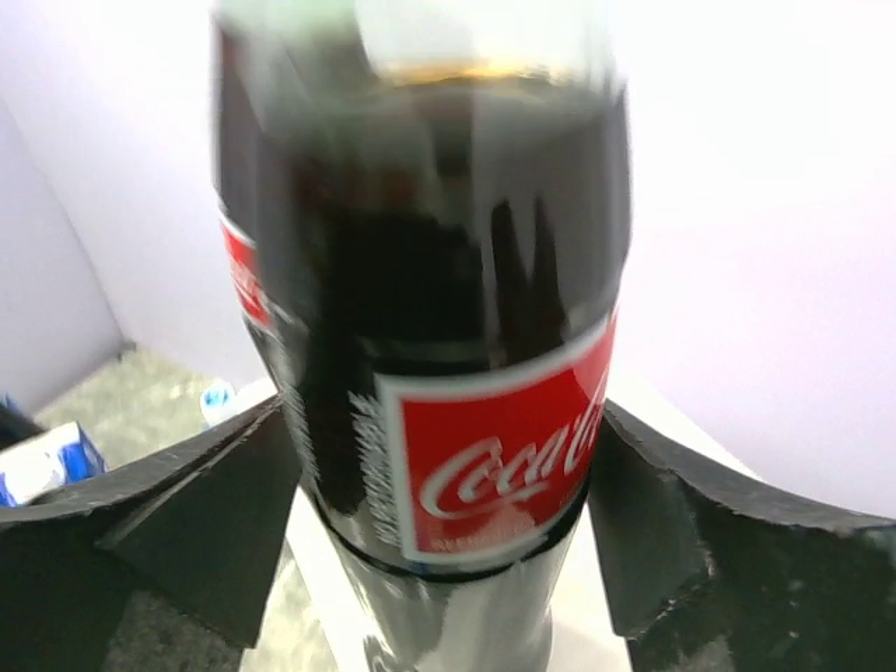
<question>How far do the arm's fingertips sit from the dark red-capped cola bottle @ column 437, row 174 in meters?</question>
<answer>0.091 metres</answer>
